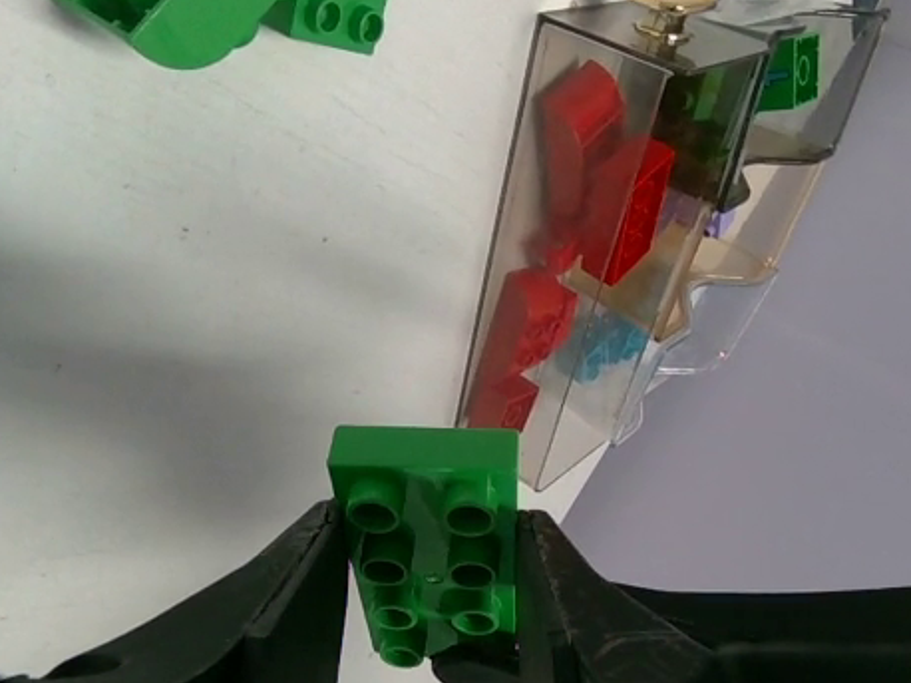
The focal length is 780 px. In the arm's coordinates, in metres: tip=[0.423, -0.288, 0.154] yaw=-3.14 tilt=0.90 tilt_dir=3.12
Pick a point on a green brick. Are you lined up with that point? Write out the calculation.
Green brick: pixel (424, 496)
Where the gripper would land if lowered straight down: (432, 523)
Gap right in the image ≈ -0.004 m
Gap up in the image ≈ 0.016 m
Image right, in the arm's axes = (cos(yaw), sin(yaw)) = (cos(-3.14), sin(-3.14)) = (-1.000, -0.002)
Image up, in the arm's axes = (-sin(yaw), cos(yaw)) = (0.002, -1.000)
Move = gap right × image right + gap up × image up = -0.004 × (-1.000, -0.002) + 0.016 × (0.002, -1.000) = (0.004, -0.016) m
Goal = tip + move = (0.423, -0.288) + (0.004, -0.016) = (0.427, -0.304) m
Distance to move = √(0.004² + (-0.016)²) = 0.016 m
Lined up (within 0.02 m)? 0.016 < 0.02, so yes
